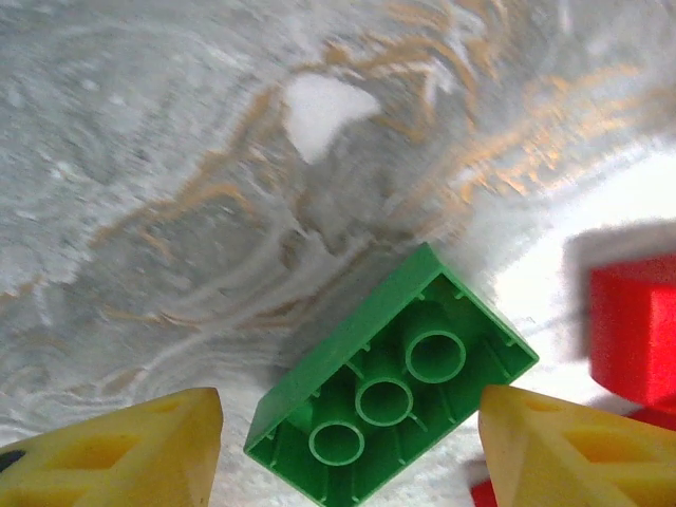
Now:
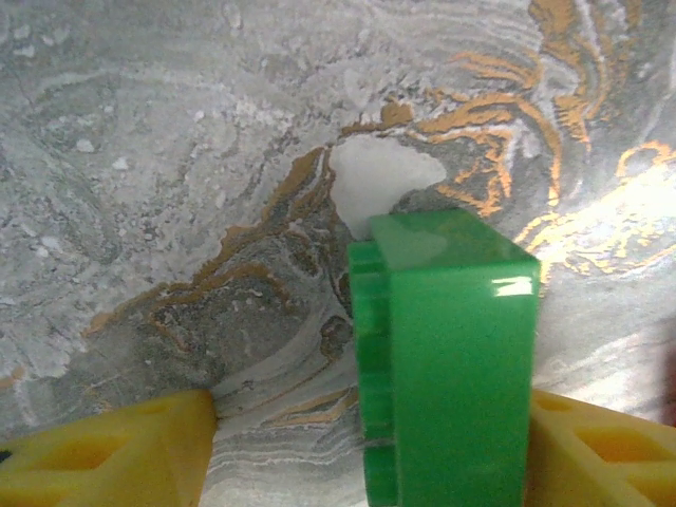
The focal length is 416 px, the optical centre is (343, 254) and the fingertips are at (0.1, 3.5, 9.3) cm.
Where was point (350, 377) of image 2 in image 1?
[307, 285]
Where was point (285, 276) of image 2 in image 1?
[251, 195]
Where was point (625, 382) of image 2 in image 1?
[548, 295]
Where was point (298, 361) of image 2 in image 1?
[263, 271]
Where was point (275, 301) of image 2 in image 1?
[242, 217]
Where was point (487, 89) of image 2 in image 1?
[408, 34]
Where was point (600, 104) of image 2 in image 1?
[504, 45]
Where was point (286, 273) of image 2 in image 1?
[251, 192]
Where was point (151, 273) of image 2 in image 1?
[142, 192]
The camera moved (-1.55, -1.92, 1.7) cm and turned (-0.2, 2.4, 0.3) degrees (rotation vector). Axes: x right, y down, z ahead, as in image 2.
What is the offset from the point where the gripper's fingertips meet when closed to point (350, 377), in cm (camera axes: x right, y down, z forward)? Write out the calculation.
In image 1: (307, 285)
Lens distortion: small
Corrected for the turn = (307, 285) rotated by (0.2, -2.4, -0.3) degrees = (290, 284)
Parallax in y = 284 - 377 = -93 px
Pixels from centre = 284 - 254 = 30 px
Depth = (focal length * move down - pixels from centre * move ahead) / parallax = (416 * (-1.92) - 30 * 1.7) / (-93) = (-798.72 - 51) / (-93) = -849.72 / (-93) = 9.1 cm
Right of the camera = (x - centre x) * depth / focal length = (350 - 343) * 9.1 / 416 = 0.2 cm
Down from the camera = (y - centre y) * depth / focal length = (377 - 254) * 9.1 / 416 = 2.7 cm
From the fingertips = (right, down, depth) - fingertips = (0.2, 2.7, 9.1) - (0.1, 3.5, 9.3) = (0.1, -0.8, -0.2) cm
Is that point where the fingertips would close? yes
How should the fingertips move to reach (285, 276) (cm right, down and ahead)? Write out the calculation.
In image 1: (251, 195)
Lens distortion: small
Corrected for the turn = (251, 195) rotated by (0.2, -2.4, -0.3) degrees = (232, 193)
Parallax in y = 193 - 276 = -83 px
Pixels from centre = 193 - 254 = -61 px
Depth = (focal length * move down - pixels from centre * move ahead) / parallax = (416 * (-1.92) - (-61) * 1.7) / (-83) = (-798.72 - (-103.7)) / (-83) = -695.02 / (-83) = 8.4 cm
Right of the camera = (x - centre x) * depth / focal length = (285 - 343) * 8.4 / 416 = -1.2 cm
Down from the camera = (y - centre y) * depth / focal length = (276 - 254) * 8.4 / 416 = 0.4 cm
From the fingertips = (right, down, depth) - fingertips = (-1.2, 0.4, 8.4) - (0.1, 3.5, 9.3) = (-1.3, -3.1, -0.9) cm
Is that point where the fingertips would close? no
